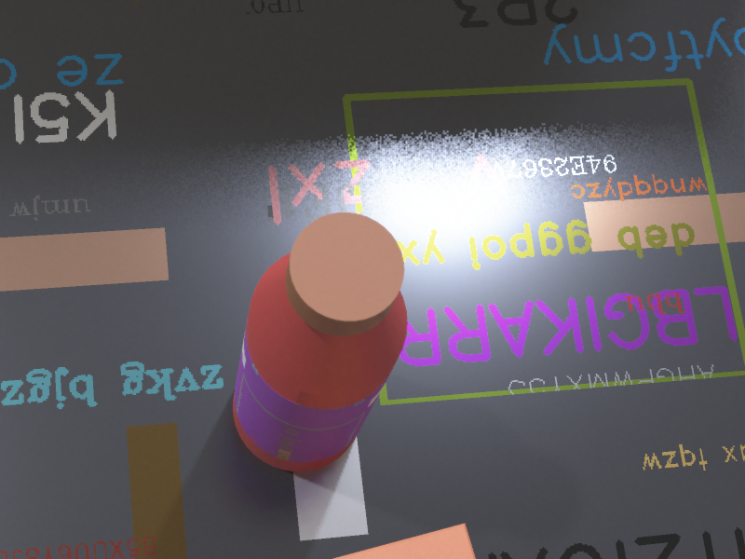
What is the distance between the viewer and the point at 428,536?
1.477 ft

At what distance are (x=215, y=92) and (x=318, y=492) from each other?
15.6 centimetres

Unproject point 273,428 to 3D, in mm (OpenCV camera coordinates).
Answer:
(-31, 47, 459)

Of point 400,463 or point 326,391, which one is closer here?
point 326,391

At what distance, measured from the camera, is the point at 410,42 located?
568mm

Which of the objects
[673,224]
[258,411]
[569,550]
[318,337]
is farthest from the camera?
[673,224]

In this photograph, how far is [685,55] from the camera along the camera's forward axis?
0.58 meters

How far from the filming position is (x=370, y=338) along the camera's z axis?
0.40 metres

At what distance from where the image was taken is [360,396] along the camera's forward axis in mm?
421

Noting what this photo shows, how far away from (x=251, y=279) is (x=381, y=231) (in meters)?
0.15

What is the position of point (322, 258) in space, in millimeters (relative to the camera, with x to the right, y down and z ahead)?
(-13, -5, 377)

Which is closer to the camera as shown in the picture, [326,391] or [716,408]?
[326,391]

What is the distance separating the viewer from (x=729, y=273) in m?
0.55

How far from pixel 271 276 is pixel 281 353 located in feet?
0.07

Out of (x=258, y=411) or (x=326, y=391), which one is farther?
(x=258, y=411)

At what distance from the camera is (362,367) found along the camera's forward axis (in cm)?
40.4

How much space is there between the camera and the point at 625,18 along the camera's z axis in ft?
1.92

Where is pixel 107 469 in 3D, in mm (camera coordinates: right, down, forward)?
(-90, 65, 496)

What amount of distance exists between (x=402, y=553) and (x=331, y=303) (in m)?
0.11

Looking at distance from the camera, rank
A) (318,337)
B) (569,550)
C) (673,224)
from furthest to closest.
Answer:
(673,224) > (569,550) > (318,337)

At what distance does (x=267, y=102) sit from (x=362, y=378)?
6.89 inches

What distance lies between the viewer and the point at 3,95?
537 mm

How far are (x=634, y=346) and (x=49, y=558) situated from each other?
0.22m
